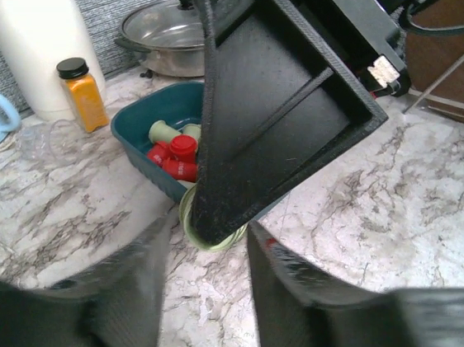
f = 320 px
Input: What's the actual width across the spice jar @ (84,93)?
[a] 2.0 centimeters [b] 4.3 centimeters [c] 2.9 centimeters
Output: b
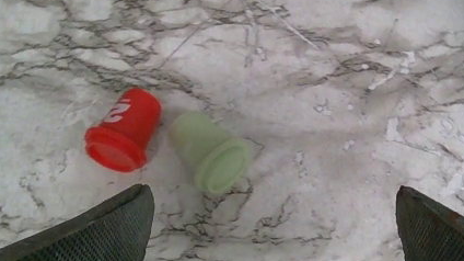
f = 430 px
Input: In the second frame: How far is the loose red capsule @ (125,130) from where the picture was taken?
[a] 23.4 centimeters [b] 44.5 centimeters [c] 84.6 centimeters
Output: a
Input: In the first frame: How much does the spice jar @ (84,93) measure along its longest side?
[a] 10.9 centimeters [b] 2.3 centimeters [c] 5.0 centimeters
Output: a
